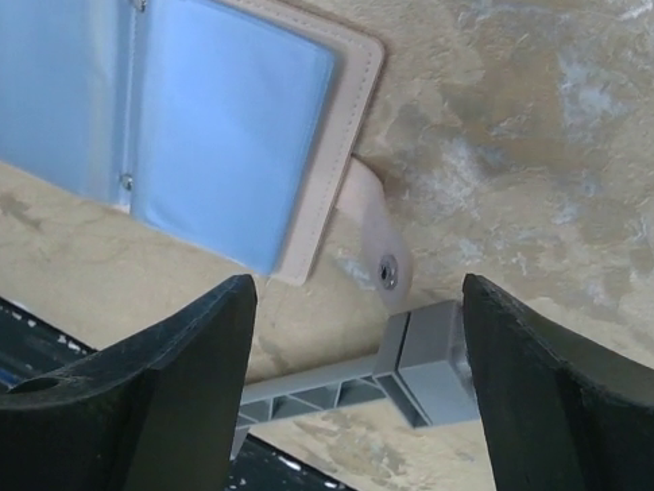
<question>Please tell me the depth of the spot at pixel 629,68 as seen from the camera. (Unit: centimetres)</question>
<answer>Roughly 13.8 cm.</answer>
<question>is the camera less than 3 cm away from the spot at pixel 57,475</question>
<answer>No.</answer>
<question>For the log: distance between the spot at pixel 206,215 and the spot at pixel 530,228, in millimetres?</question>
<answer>Roughly 119 mm.</answer>
